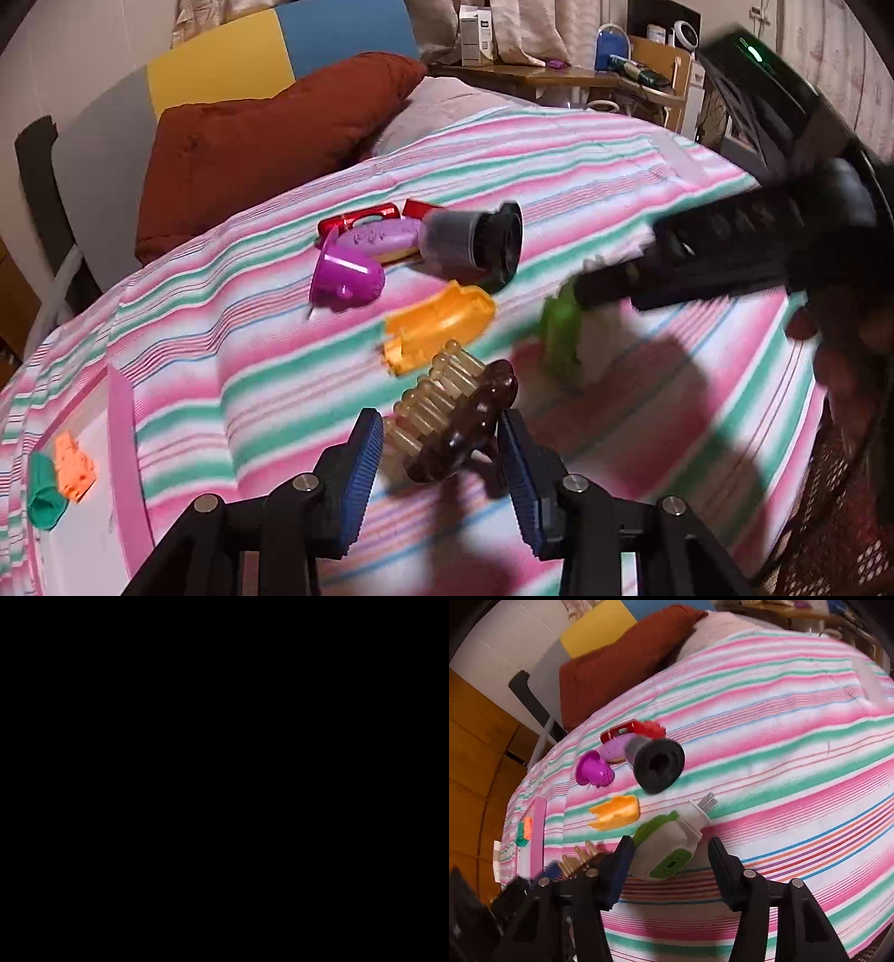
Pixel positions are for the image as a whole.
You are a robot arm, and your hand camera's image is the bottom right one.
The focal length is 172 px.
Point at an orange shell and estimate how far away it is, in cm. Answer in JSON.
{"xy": [616, 813], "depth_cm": 18.2}
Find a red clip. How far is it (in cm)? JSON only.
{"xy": [631, 729], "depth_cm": 23.5}
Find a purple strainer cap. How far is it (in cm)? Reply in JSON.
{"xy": [593, 773], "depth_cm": 21.7}
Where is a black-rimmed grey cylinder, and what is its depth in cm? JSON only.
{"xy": [656, 764], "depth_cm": 17.2}
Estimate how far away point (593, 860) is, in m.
0.15
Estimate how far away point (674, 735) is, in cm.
21.9
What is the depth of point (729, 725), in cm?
18.8
